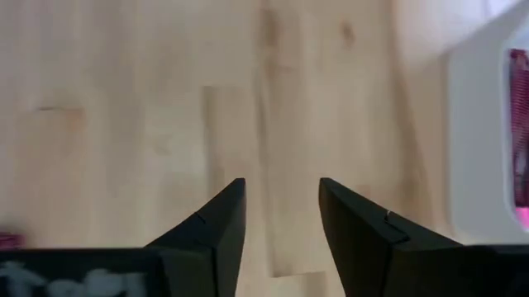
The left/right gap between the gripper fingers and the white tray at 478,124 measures 15.5 centimetres to the right.
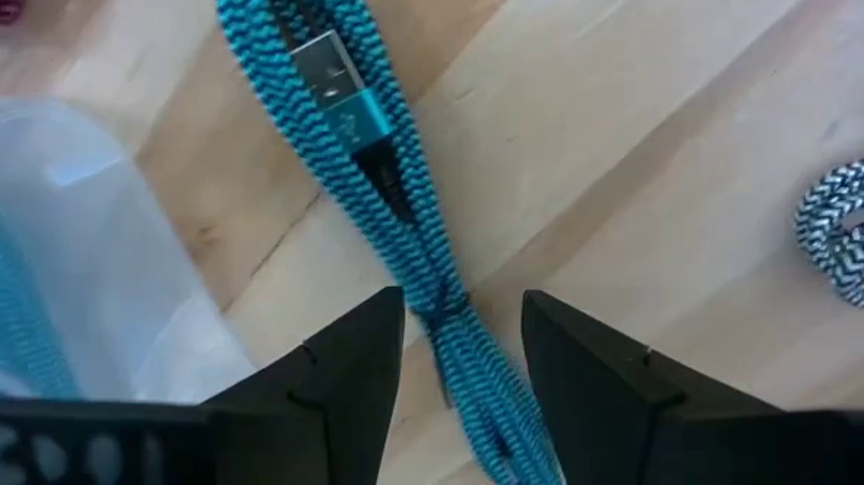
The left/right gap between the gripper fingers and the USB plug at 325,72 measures 2.6 centimetres to the left.
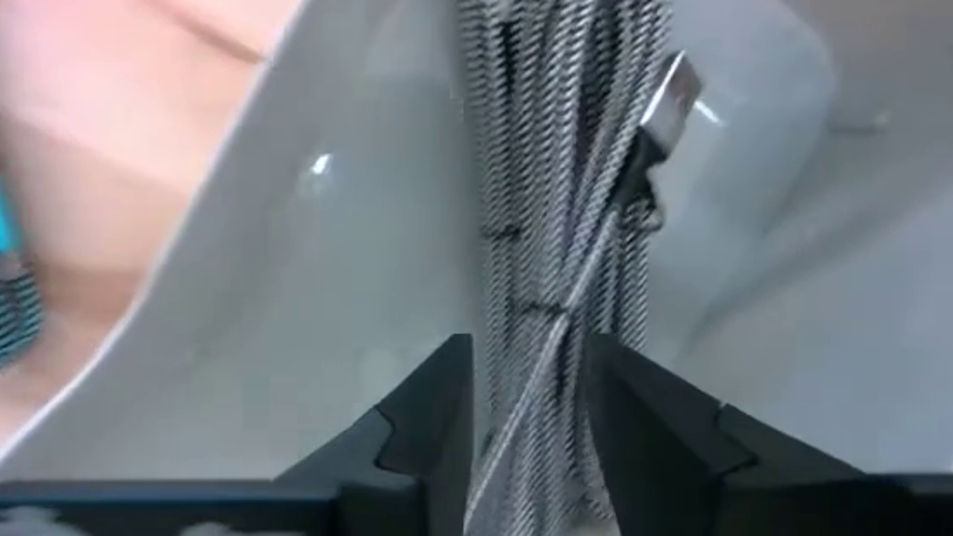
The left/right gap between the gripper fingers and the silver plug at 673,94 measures 3.5 centimetres to the right.
